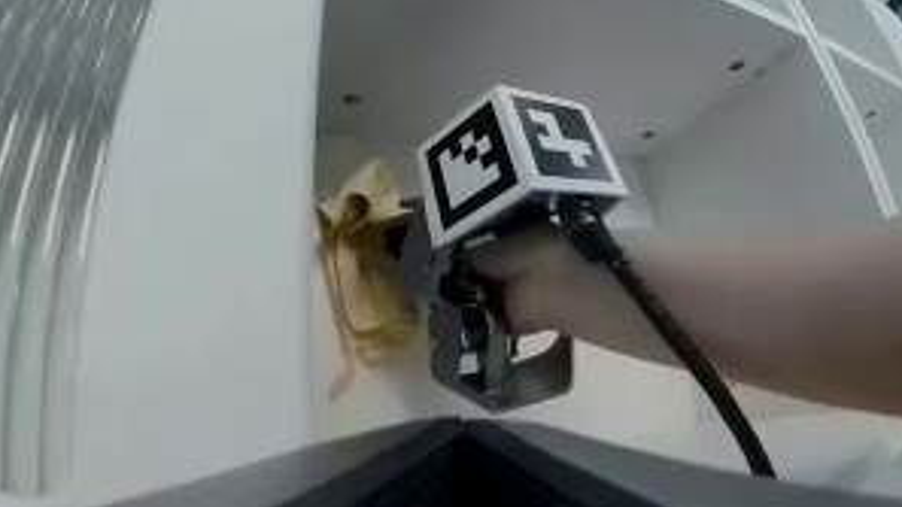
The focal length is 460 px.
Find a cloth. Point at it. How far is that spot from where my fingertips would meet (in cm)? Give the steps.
Where the fingertips would meet: pixel (490, 401), depth ≈ 11.0 cm
Cloth: pixel (359, 277), depth ≈ 34.5 cm
Ahead = object depth − fingertip depth = 34.5 − 11.0 = 23.5 cm
Right of the fingertips ≈ -8.5 cm
Down from the fingertips ≈ 1.4 cm
Distance = √(ahead² + right² + down²) = √(23.5² + (-8.5)² + 1.4²) = 25.0 cm
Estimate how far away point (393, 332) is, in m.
0.336
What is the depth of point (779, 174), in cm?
35.6
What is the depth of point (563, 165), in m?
0.217
